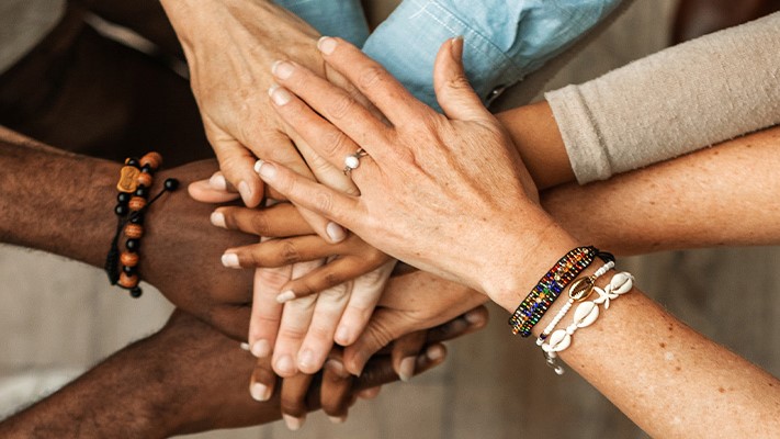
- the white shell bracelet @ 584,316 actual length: 0.06 m
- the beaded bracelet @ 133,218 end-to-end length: 0.08 m
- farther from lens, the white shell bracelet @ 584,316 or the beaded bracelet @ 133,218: the beaded bracelet
